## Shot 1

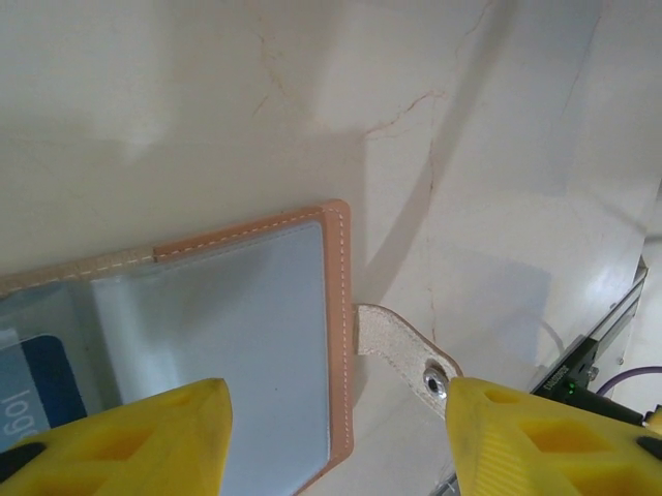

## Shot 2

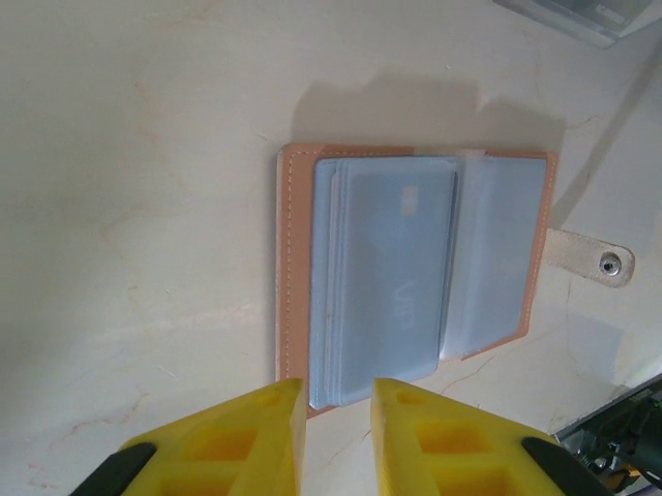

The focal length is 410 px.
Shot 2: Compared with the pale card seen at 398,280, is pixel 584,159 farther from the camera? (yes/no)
yes
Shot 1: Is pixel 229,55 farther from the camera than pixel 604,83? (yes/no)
no
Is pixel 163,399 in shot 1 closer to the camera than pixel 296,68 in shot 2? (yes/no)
yes
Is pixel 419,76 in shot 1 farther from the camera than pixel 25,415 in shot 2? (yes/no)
yes
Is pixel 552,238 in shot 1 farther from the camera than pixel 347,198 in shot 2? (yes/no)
yes
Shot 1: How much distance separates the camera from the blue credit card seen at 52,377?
8 centimeters
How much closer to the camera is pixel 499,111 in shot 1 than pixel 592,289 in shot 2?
11 centimeters
